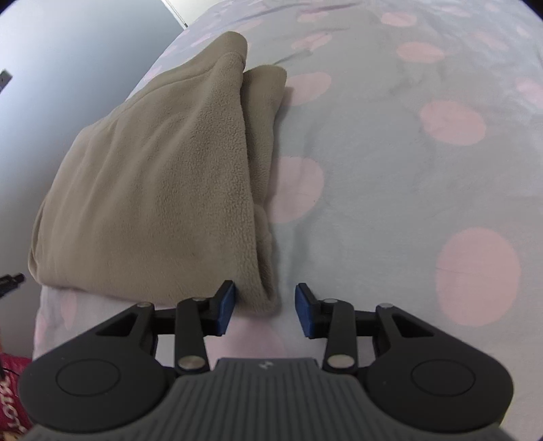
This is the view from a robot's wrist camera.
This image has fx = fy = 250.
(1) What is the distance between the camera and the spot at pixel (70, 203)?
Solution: 0.279 metres
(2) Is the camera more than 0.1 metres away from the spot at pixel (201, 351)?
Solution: no
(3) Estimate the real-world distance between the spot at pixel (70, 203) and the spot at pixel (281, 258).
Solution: 0.306 metres
